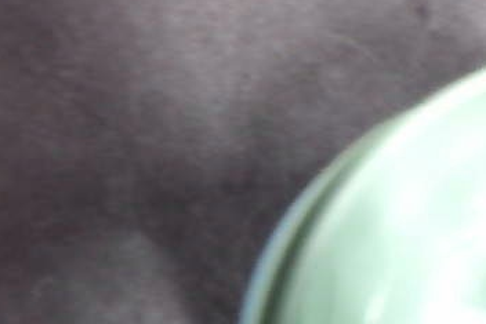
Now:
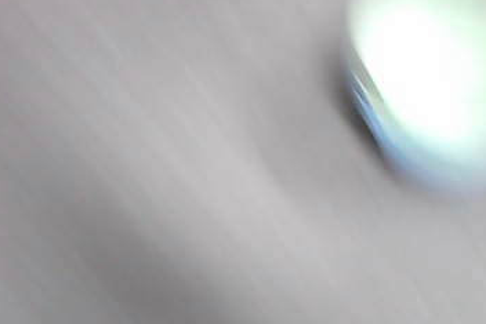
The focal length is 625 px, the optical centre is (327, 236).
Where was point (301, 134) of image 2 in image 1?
out of view
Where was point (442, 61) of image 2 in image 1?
out of view
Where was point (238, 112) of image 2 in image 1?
out of view
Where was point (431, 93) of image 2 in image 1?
out of view
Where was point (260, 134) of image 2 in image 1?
out of view
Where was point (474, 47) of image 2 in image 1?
out of view
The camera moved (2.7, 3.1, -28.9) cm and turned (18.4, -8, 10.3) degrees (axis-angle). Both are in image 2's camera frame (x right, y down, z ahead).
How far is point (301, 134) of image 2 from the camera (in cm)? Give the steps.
Same point in image 1: out of view, so can't triangulate
Depth by eye ~ 54.4 cm
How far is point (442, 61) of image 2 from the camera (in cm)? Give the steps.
Same point in image 1: out of view, so can't triangulate
Depth by eye ~ 58.6 cm
